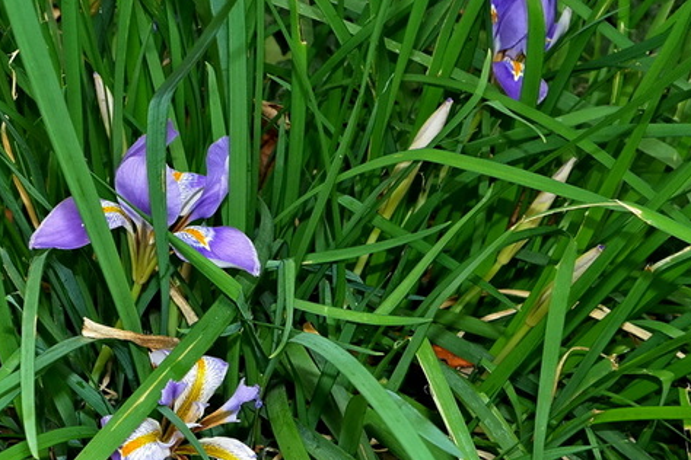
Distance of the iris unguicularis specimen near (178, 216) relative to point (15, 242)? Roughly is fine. Point (15, 242) and the iris unguicularis specimen near (178, 216) sit about 76 mm from each other.
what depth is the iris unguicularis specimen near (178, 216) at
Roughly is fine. The photo places the iris unguicularis specimen near (178, 216) at a depth of 550 mm.
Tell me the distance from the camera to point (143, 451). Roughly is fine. The distance between the lens and point (143, 451) is 535 mm.
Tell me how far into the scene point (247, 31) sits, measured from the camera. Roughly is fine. Judging by eye, point (247, 31) is 549 mm from the camera.
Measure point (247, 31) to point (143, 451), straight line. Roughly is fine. The direct distance between point (247, 31) and point (143, 451) works out to 146 mm.
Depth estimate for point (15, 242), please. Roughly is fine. The camera is separated from point (15, 242) by 596 mm.
